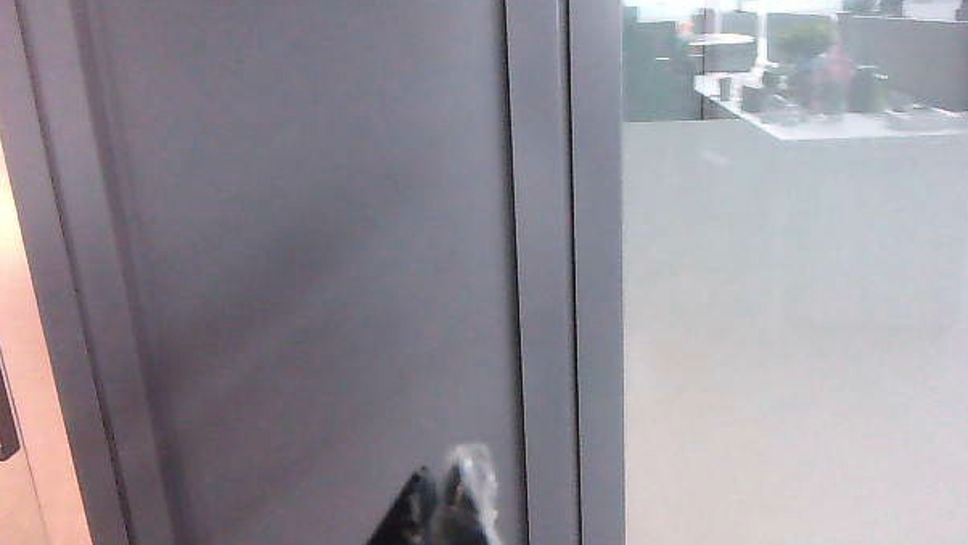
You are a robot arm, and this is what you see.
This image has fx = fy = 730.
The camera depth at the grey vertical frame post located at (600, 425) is 40.2 centimetres.
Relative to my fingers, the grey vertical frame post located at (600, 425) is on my right.
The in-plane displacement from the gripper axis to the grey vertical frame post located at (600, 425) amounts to 5.4 centimetres right and 23.5 centimetres down.
